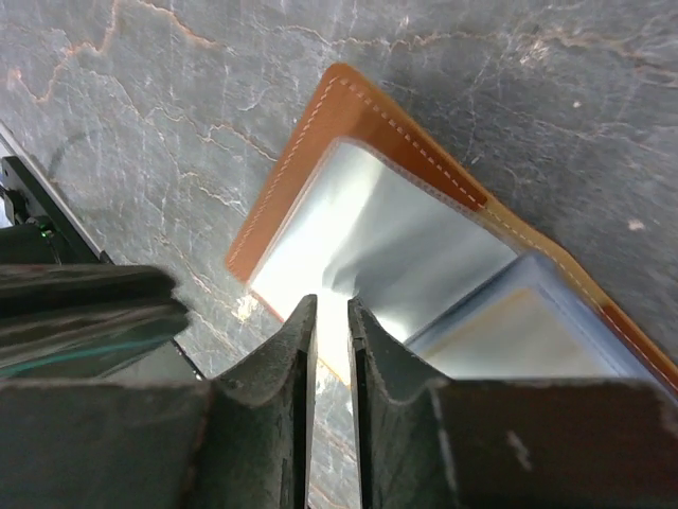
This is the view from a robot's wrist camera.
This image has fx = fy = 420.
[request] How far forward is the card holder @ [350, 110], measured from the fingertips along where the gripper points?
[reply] Roughly 32 mm
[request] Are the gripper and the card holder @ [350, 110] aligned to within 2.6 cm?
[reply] No
